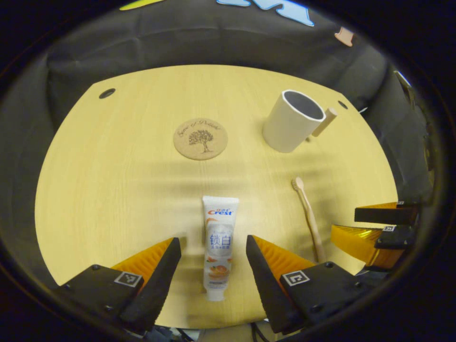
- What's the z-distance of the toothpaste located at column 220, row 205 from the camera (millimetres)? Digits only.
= 211
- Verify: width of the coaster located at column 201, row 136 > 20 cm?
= no
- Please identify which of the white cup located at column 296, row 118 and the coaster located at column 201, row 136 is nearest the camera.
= white cup
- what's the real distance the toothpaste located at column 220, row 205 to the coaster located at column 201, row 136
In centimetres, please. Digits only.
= 15.6
